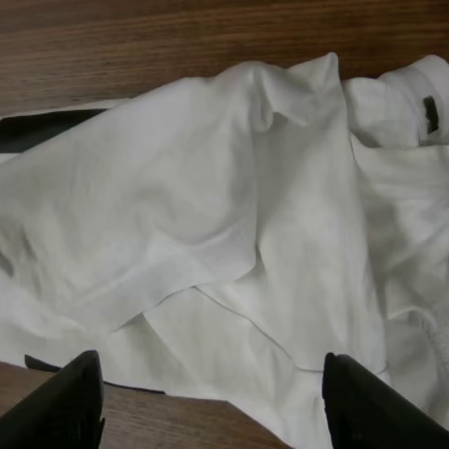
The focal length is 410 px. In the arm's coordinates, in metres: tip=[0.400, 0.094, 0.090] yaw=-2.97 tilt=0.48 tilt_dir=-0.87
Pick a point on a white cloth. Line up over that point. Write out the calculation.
White cloth: at (246, 200)
Going straight down, the gripper lands at: (268, 304)
Error right in the picture ≈ -0.008 m
Error up in the picture ≈ 0.043 m
Picture right, in the arm's axes = (cos(yaw), sin(yaw)) = (cos(-2.97), sin(-2.97)) = (-0.985, -0.171)
Picture up, in the arm's axes = (-sin(yaw), cos(yaw)) = (0.171, -0.985)
Move = error right * picture right + error up * picture up = -0.008 * (-0.985, -0.171) + 0.043 * (0.171, -0.985) = (0.015, -0.041) m
Goal = tip + move = (0.400, 0.094) + (0.015, -0.041) = (0.415, 0.053) m
Distance to move = sqrt(0.015^2 + (-0.041)^2) = 0.044 m
Lined up before the move (within 0.02 m)? 0.044 >= 0.02, so no
